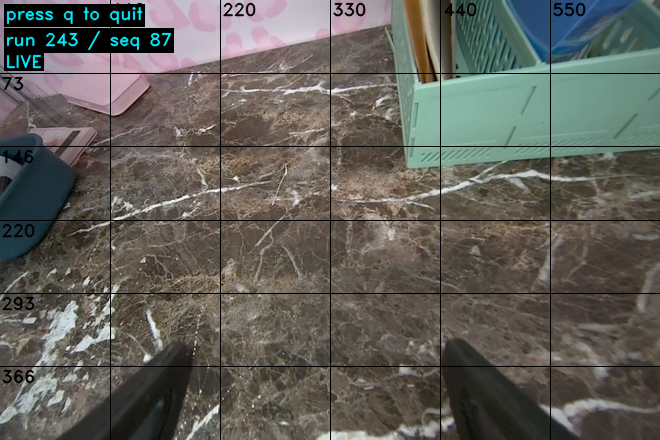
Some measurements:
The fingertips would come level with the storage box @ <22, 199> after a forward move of 23 centimeters.
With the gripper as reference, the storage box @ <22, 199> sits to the left.
